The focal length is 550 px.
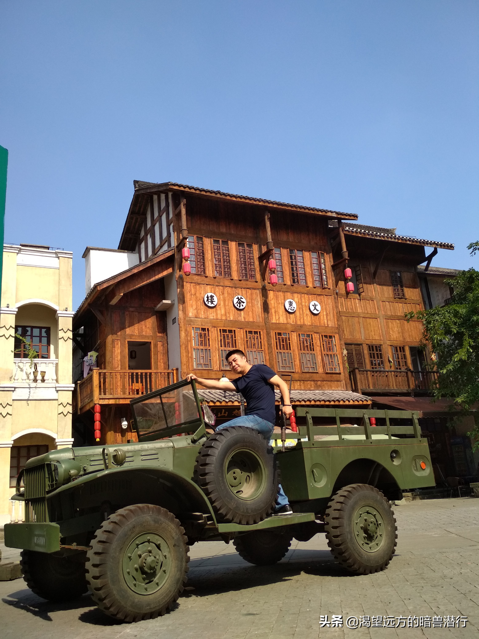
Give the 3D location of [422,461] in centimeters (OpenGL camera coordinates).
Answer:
(256, -198, -775)

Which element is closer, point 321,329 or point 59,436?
point 59,436

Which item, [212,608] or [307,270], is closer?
[212,608]

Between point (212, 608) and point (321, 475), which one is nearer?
point (212, 608)

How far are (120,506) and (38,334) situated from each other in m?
15.5

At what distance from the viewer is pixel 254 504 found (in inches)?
233

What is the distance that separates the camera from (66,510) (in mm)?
5793

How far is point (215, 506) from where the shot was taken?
562cm

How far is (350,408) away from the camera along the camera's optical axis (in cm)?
1894

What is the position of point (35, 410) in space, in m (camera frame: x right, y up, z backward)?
(-6.72, -3.01, -18.25)

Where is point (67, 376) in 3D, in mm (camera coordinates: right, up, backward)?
(-5913, -1955, -19016)

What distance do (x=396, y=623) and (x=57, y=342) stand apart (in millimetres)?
17528

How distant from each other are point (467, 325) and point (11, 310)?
15876 mm

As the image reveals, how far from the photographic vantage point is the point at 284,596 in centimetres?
559

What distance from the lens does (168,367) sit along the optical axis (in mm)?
20953

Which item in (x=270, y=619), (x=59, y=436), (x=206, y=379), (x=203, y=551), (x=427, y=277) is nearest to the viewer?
(x=270, y=619)

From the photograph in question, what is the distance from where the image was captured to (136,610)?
16.2 ft

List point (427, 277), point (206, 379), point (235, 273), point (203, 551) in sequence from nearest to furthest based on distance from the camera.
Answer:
point (206, 379) < point (203, 551) < point (235, 273) < point (427, 277)

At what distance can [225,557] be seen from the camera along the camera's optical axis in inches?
370

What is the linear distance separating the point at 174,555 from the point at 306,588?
5.15ft

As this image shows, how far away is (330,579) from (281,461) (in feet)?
4.66

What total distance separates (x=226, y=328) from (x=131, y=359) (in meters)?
4.88

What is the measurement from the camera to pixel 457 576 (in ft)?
19.0
